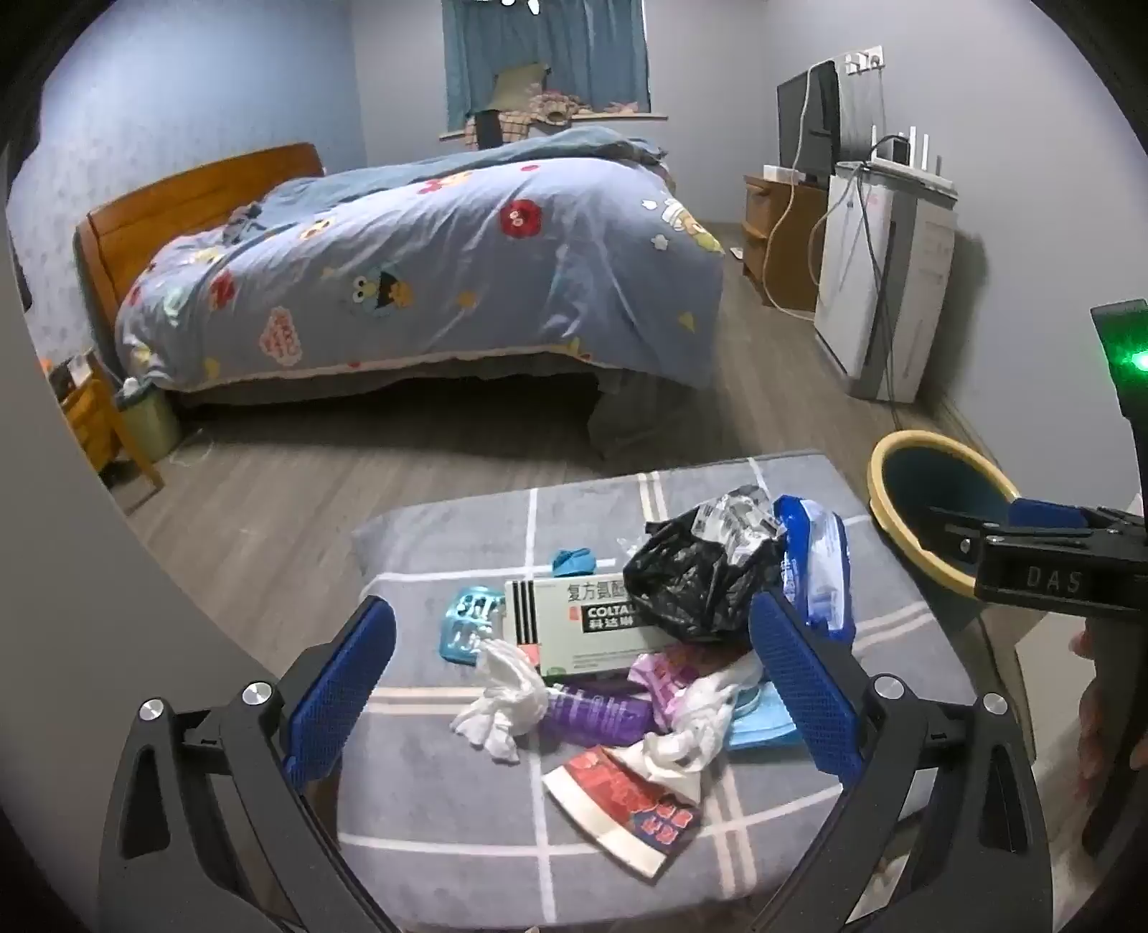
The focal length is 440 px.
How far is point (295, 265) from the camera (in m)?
0.78
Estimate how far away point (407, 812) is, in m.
0.23
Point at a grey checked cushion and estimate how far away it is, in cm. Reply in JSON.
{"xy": [445, 812], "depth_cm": 23.0}
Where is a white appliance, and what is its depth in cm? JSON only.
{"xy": [882, 288], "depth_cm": 79.6}
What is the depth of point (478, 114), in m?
2.36
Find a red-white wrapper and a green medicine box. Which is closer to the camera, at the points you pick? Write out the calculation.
Red-white wrapper: pixel (623, 808), depth ~ 21.8 cm
Green medicine box: pixel (567, 625), depth ~ 29.9 cm
Compare the depths: 21.8 < 29.9
Answer: red-white wrapper
